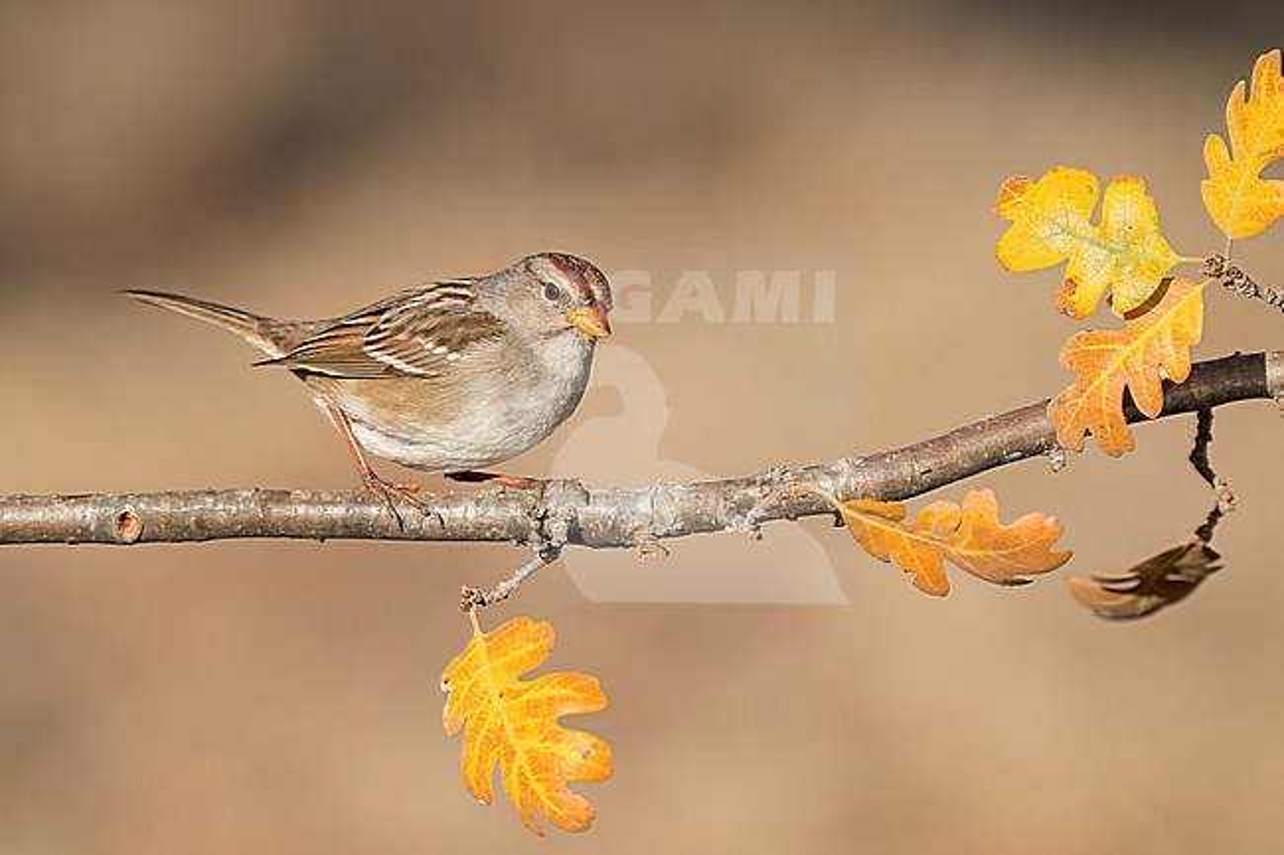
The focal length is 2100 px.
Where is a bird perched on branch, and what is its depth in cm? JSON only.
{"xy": [441, 364], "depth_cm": 67.4}
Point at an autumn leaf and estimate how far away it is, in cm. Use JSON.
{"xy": [955, 540], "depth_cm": 55.0}
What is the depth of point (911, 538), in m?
0.554
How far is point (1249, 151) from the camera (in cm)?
54.6
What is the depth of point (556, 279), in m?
0.614
